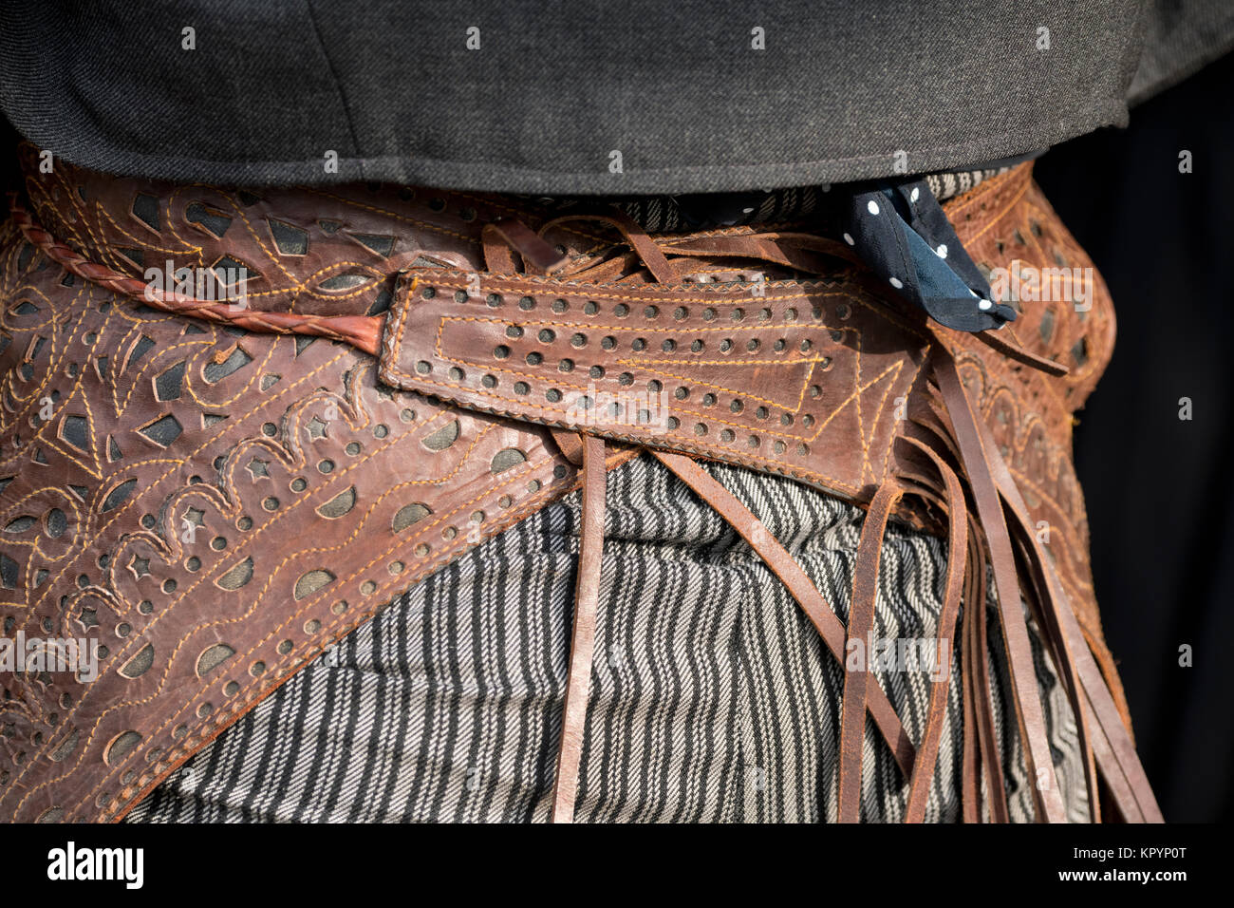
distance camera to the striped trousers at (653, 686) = 44.9 centimetres.
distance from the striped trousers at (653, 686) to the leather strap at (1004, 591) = 12.9 centimetres.
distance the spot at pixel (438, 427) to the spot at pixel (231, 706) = 10.7 centimetres.
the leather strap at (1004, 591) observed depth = 47.5 centimetres.
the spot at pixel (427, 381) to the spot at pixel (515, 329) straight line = 3.3 centimetres.
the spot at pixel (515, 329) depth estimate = 43.4 centimetres.
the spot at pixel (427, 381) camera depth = 42.9 centimetres.
